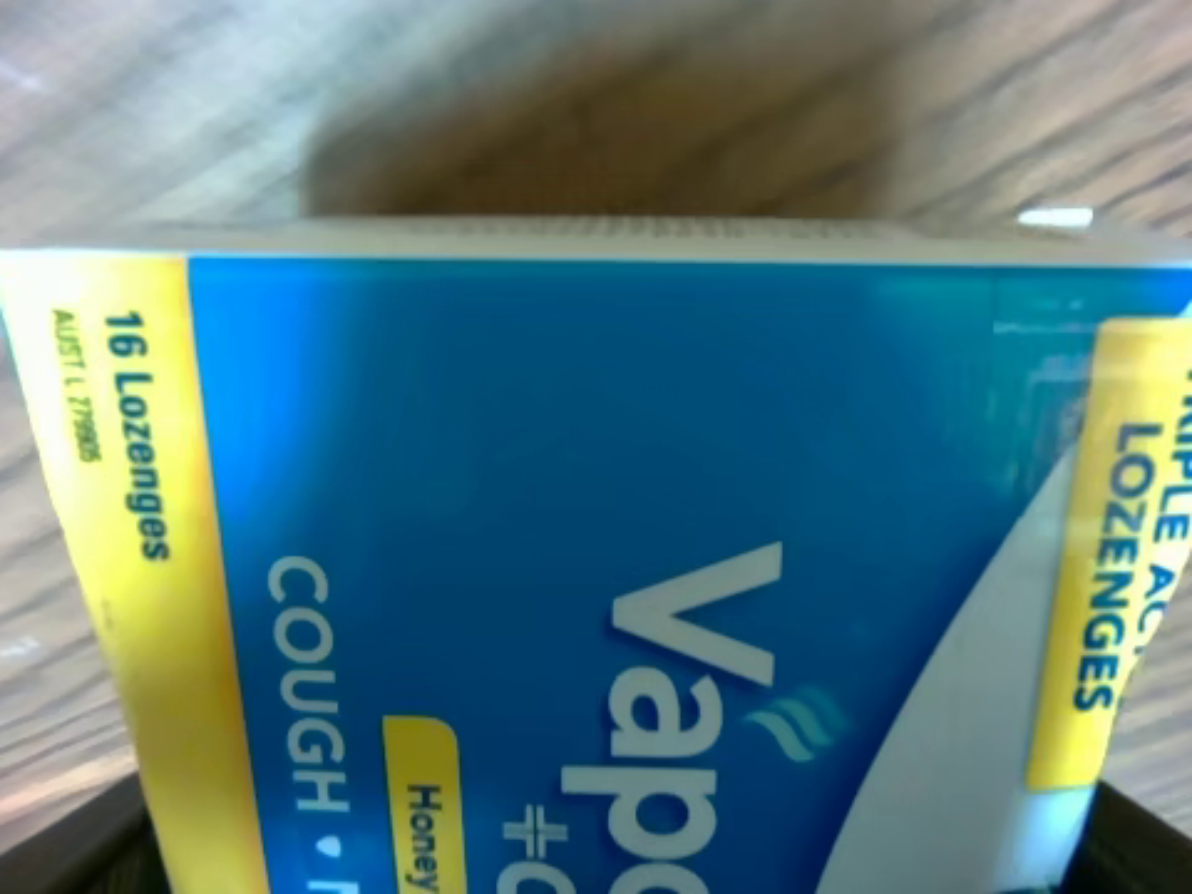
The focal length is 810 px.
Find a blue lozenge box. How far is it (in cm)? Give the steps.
Location: (617, 572)
Opposite edges: (73, 557), (1185, 557)
Size in the image = 1185 − 73 = 1112 px
True size ≈ 7.7 cm
Distance from the camera = focal length × true size / size in the image = 810 × 7.7 / 1112 = 5.6 cm
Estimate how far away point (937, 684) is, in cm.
5.6
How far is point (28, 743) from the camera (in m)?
0.129
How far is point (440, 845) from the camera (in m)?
0.062
